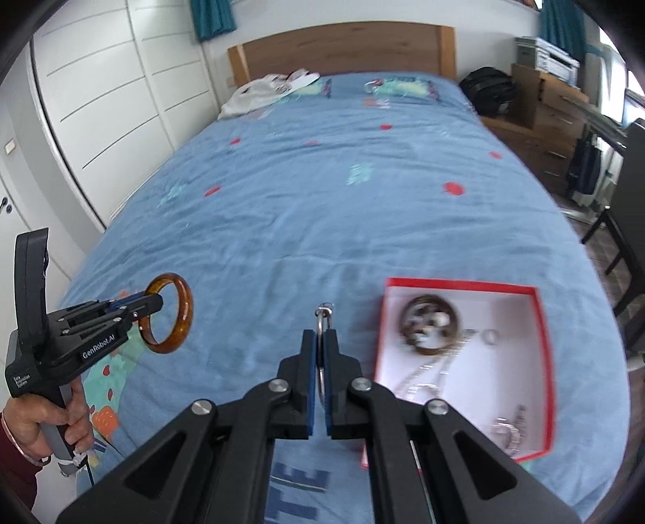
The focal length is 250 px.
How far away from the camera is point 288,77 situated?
114.9cm

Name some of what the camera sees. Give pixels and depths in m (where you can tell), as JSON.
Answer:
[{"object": "blue printed blanket", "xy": [323, 210], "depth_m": 0.428}, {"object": "thin silver wire hoop", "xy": [321, 315]}, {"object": "wooden headboard", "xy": [343, 48]}]

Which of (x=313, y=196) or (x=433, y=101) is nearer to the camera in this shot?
(x=313, y=196)

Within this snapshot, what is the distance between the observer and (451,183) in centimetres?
44.0

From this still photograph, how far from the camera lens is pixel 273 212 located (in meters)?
0.44

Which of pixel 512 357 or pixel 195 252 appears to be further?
pixel 195 252

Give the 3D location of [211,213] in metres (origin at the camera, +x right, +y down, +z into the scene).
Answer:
(-0.231, -0.126, 0.487)

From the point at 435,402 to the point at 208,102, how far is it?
7.185 ft

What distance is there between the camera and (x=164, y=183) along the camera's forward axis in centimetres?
69.8

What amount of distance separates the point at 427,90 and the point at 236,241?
122.0 centimetres

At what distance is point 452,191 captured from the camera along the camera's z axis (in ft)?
1.38

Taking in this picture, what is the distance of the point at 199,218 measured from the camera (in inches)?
19.07

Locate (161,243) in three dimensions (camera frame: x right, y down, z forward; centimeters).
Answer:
(-34.3, -6.1, 45.8)

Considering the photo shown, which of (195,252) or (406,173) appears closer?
(195,252)

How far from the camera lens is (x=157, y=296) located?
202 mm

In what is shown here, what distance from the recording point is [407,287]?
0.28 meters

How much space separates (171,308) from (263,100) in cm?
127.2

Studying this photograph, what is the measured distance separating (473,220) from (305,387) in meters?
0.41
